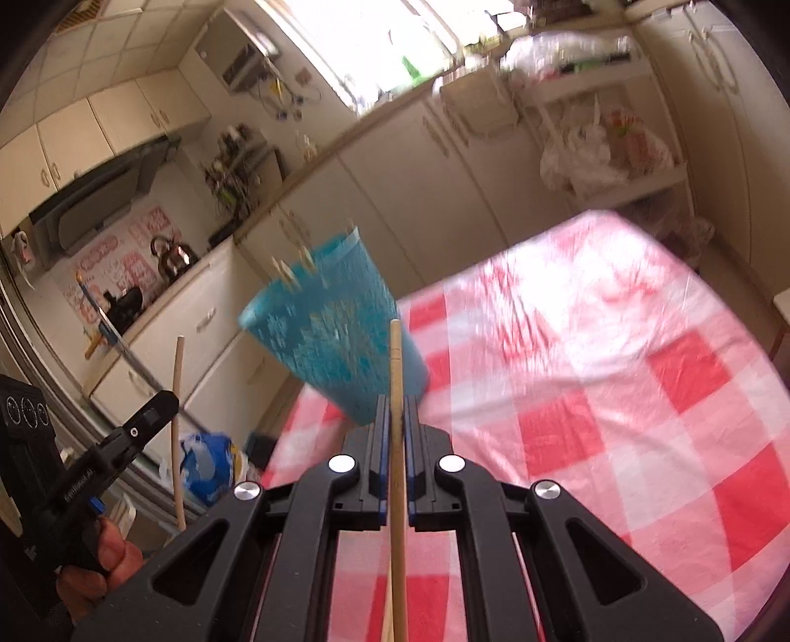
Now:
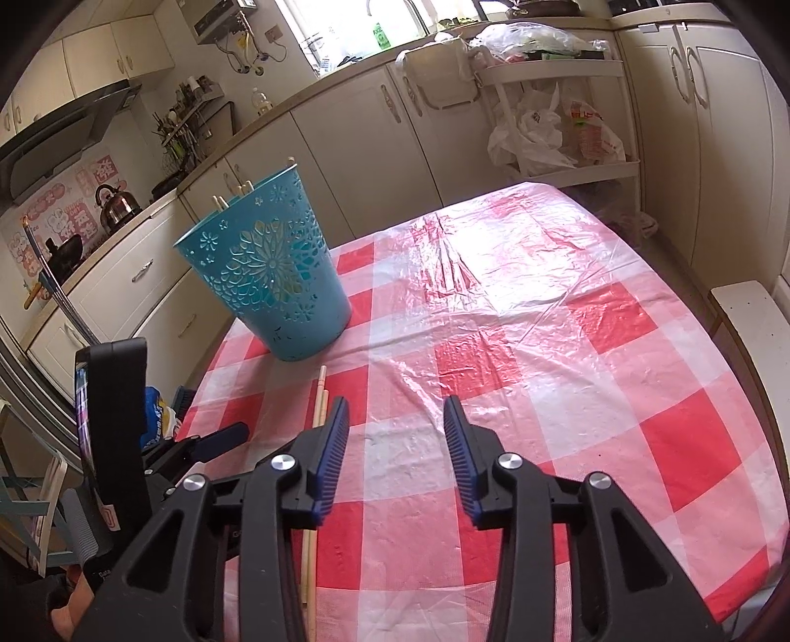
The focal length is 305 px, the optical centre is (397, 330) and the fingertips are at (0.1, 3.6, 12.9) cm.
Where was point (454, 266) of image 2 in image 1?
[531, 320]
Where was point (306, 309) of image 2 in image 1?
[385, 381]
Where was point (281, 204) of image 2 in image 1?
[349, 281]
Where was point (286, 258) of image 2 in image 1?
[360, 334]
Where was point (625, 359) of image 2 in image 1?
[703, 418]
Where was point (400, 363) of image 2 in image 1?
[485, 433]
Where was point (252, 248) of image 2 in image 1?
[324, 329]
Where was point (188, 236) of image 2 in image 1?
[255, 317]
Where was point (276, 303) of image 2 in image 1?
[353, 378]
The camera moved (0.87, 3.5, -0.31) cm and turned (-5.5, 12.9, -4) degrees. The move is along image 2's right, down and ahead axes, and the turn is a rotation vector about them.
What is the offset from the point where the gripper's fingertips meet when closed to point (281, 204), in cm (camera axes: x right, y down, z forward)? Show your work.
Same point in image 1: (349, 281)
Lens distortion: too large to triangulate
Depth ≈ 20.7 cm
Right of the camera ≈ -8.9 cm
Down from the camera ≈ -9.7 cm
Offset = (right, down, depth) - fingertips = (-8.9, -9.7, 20.7) - (0.1, 3.6, 12.9) = (-9.0, -13.3, 7.8) cm
Would the fingertips close on that exact spot? no
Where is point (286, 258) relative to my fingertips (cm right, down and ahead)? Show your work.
Same point in image 1: (360, 334)
Lens distortion: too large to triangulate
Depth ≈ 22.7 cm
Right of the camera ≈ -8.8 cm
Down from the camera ≈ -5.8 cm
Offset = (right, down, depth) - fingertips = (-8.8, -5.8, 22.7) - (0.1, 3.6, 12.9) = (-8.9, -9.4, 9.8) cm
Would the fingertips close on that exact spot? no
